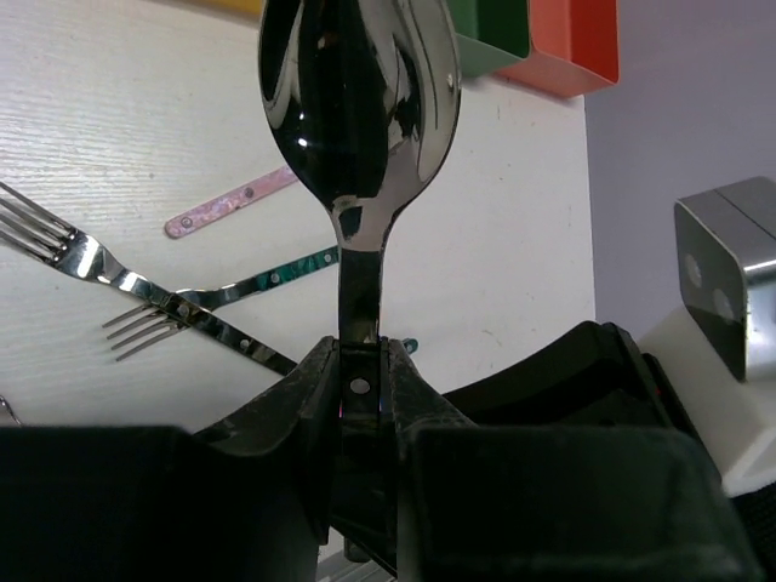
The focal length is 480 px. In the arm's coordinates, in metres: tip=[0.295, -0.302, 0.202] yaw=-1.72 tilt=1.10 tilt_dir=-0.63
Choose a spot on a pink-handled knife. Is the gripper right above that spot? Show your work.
Pink-handled knife: pixel (275, 181)
Where the gripper would land: (164, 327)
Offset right in the image ≈ 0.070 m
Offset up in the image ≈ 0.100 m
Image right, in the arm's axes = (cos(yaw), sin(yaw)) = (cos(-1.72), sin(-1.72)) = (-0.149, -0.989)
Image up, in the arm's axes = (-sin(yaw), cos(yaw)) = (0.989, -0.149)
Move = offset right · image right + offset up · image up = 0.070 · (-0.149, -0.989) + 0.100 · (0.989, -0.149) = (0.088, -0.084) m
Target = tip + move = (0.295, -0.302) + (0.088, -0.084) = (0.383, -0.386) m
Length of the move = √(0.088² + (-0.084)²) = 0.122 m
Lined up (within 0.02 m)? 0.122 ≥ 0.02, so no
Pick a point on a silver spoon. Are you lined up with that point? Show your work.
Silver spoon: pixel (359, 75)
Where the gripper would land: (164, 327)
Offset right in the image ≈ -0.031 m, ignoring height (the point only appears right of the landing spot because of the viewpoint)
Offset up in the image ≈ 0.063 m
Image right, in the arm's axes = (cos(yaw), sin(yaw)) = (cos(-1.72), sin(-1.72)) = (-0.149, -0.989)
Image up, in the arm's axes = (-sin(yaw), cos(yaw)) = (0.989, -0.149)
Move = offset right · image right + offset up · image up = -0.031 · (-0.149, -0.989) + 0.063 · (0.989, -0.149) = (0.067, 0.021) m
Target = tip + move = (0.295, -0.302) + (0.067, 0.021) = (0.362, -0.281) m
Length of the move = √(0.067² + 0.021²) = 0.070 m
Lined up (within 0.02 m)? 0.070 ≥ 0.02, so no
